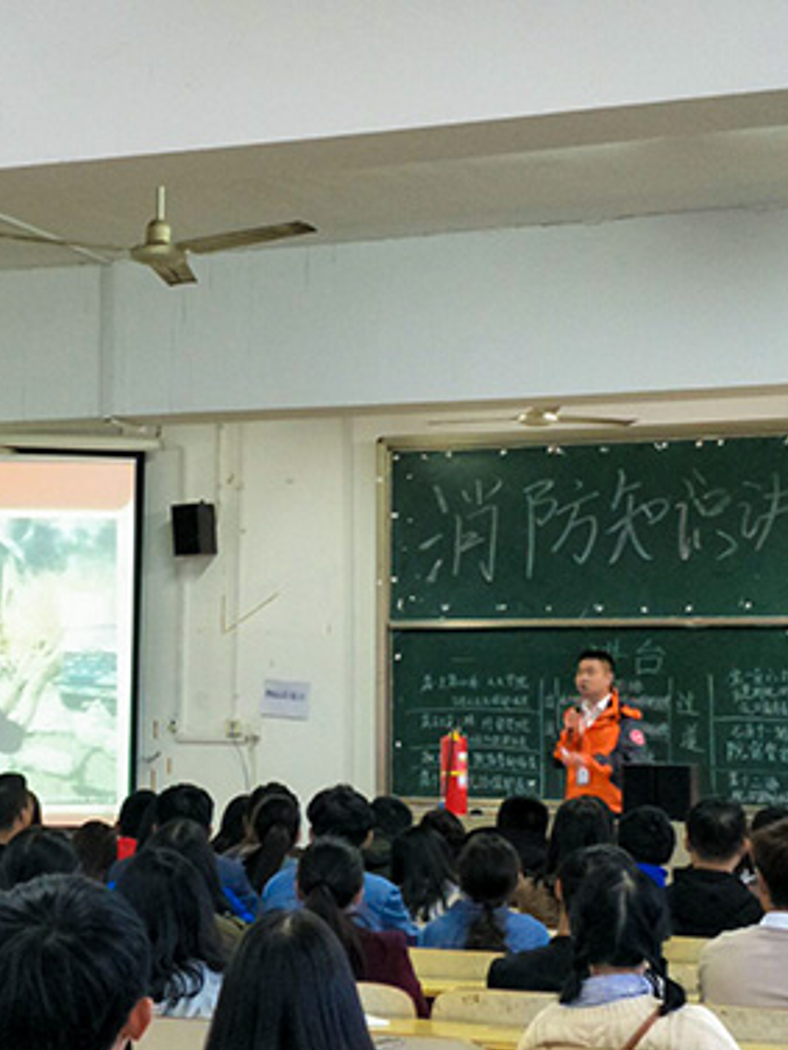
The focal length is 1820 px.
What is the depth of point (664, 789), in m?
7.520
